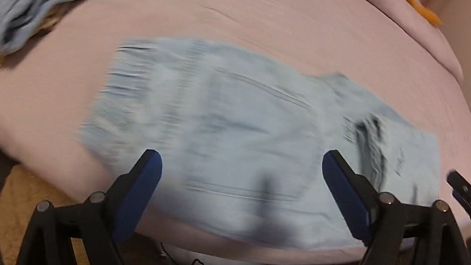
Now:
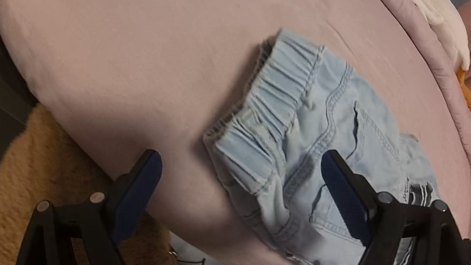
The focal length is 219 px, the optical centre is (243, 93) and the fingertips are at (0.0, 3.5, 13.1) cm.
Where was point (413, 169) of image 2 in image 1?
[349, 106]
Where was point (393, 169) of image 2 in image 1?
[300, 116]
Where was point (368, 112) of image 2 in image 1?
[240, 71]
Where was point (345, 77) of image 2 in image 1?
[196, 52]
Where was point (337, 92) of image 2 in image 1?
[192, 68]
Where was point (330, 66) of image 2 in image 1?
[174, 50]
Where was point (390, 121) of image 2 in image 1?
[282, 70]
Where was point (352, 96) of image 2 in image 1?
[213, 64]
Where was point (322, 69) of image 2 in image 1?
[164, 57]
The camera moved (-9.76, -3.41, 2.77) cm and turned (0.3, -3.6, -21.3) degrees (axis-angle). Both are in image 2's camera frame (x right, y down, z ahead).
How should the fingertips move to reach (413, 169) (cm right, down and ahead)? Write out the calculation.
Match in image 1: (349, 106)
Lens distortion: too large to triangulate
Depth by eye ~ 22.1 cm
Right of the camera ~ 23.6 cm
Down from the camera ~ 10.4 cm
Offset = (right, down, depth) - fingertips = (23.6, 10.4, 22.1) - (0.0, 3.5, 13.1) = (23.6, 6.9, 9.0) cm
Is that point where the fingertips would close? no
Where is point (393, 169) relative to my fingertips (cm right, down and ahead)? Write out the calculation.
Match in image 1: (300, 116)
Lens distortion: too large to triangulate
Depth by eye ~ 17.2 cm
Right of the camera ~ 15.1 cm
Down from the camera ~ 7.6 cm
Offset = (right, down, depth) - fingertips = (15.1, 7.6, 17.2) - (0.0, 3.5, 13.1) = (15.1, 4.1, 4.1) cm
Is that point where the fingertips would close? no
